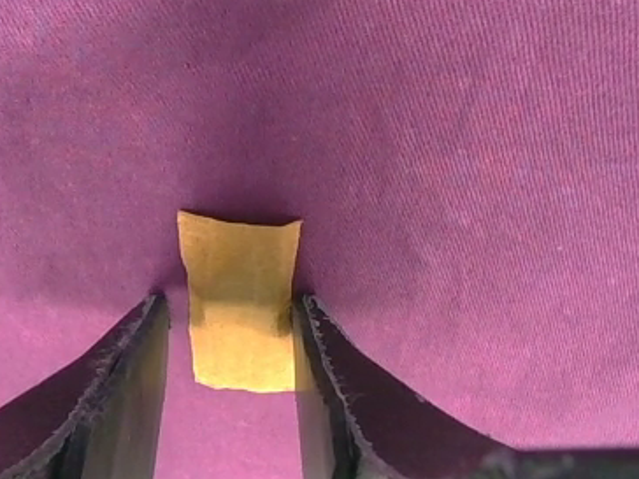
true distance the surface at <638, 125> to the surface at <32, 327> = 12.8 cm
distance from the surface at <360, 123> to the surface at <499, 283> = 5.0 cm
estimated depth of the surface at <499, 283> = 14.2 cm
camera proximity the surface at <262, 420> vs the surface at <139, 211> = The surface at <139, 211>
